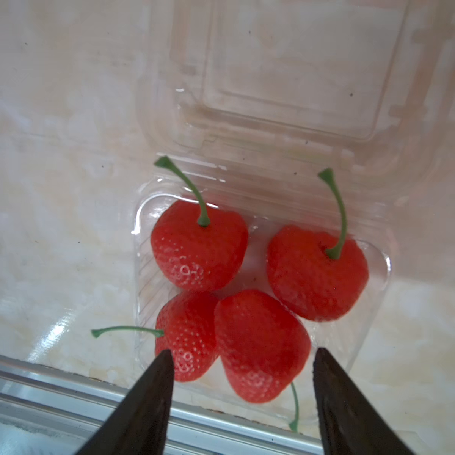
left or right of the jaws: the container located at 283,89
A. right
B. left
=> A
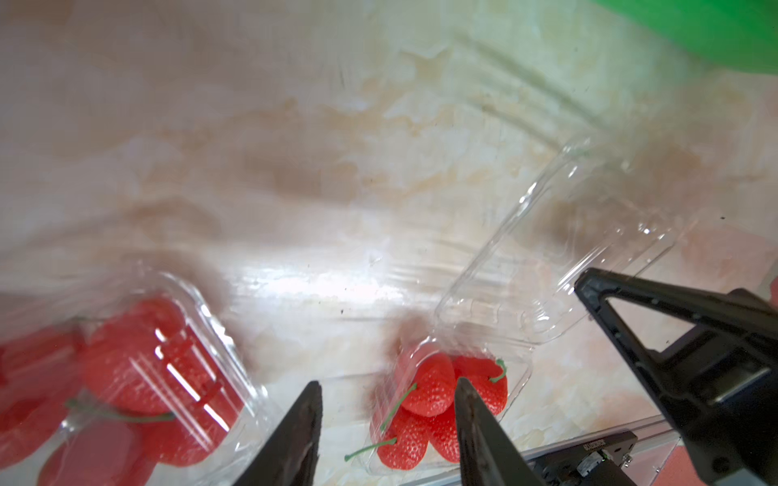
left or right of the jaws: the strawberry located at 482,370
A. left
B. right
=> B
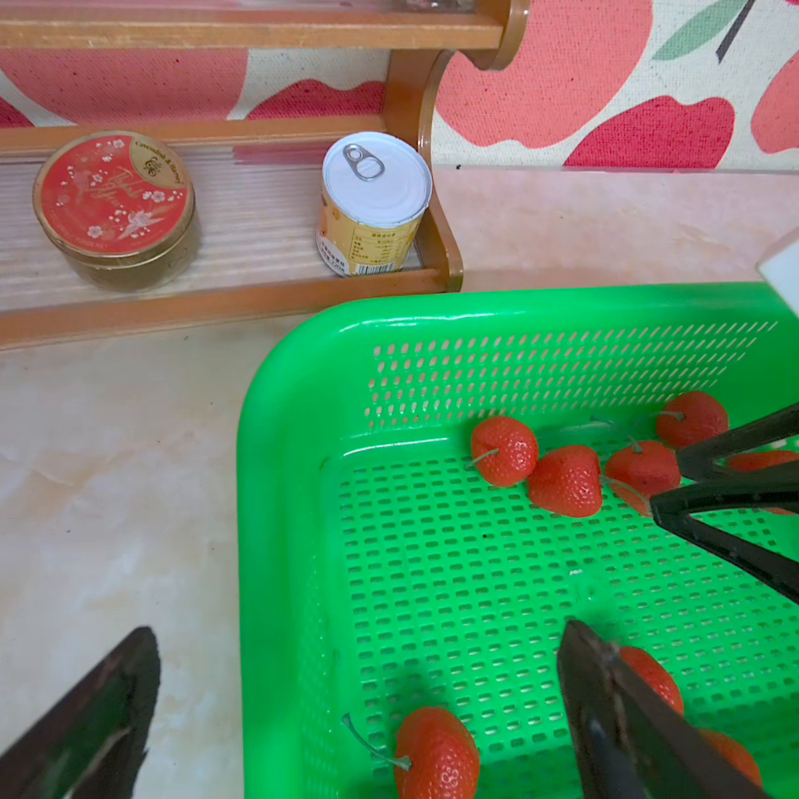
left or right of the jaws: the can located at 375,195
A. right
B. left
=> A
